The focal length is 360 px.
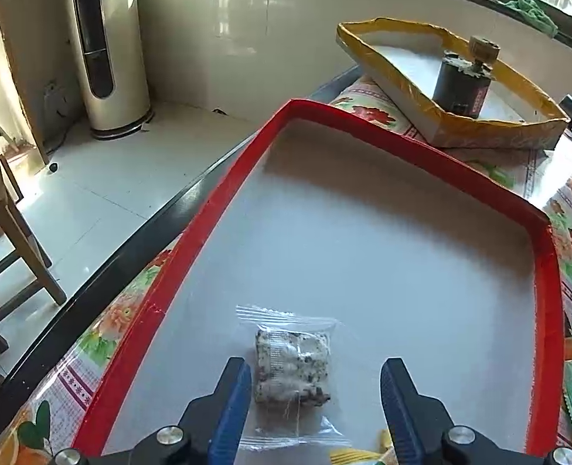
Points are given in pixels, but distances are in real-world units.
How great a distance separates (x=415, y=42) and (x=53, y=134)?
1929mm

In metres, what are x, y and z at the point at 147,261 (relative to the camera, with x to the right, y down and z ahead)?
(-0.097, 0.019, 0.239)

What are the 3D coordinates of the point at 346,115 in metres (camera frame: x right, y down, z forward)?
(0.038, -0.076, 0.222)

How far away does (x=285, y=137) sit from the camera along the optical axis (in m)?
0.226

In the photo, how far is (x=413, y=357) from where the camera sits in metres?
0.165

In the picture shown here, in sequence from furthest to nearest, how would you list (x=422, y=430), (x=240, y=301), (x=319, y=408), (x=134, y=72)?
(x=134, y=72) → (x=240, y=301) → (x=319, y=408) → (x=422, y=430)

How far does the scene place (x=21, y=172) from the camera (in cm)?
146.5

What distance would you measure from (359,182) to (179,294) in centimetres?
12.6

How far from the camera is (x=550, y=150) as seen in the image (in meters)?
0.323

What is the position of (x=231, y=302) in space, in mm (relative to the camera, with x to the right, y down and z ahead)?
(-26, 32, 166)

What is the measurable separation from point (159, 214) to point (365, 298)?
17.1 cm

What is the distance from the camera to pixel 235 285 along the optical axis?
17.1 centimetres

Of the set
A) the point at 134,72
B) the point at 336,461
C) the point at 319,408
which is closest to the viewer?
the point at 336,461

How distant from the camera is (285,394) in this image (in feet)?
0.438

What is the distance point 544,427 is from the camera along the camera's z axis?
0.130 metres

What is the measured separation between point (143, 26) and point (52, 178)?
906mm

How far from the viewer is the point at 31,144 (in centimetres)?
150.9

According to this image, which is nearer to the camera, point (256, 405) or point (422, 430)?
point (422, 430)

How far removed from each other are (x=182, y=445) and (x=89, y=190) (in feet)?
5.416

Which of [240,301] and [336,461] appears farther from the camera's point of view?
[240,301]

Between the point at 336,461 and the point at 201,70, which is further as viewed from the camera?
the point at 201,70

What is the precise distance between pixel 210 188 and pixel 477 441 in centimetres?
25.8

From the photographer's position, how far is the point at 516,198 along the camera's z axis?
208 millimetres
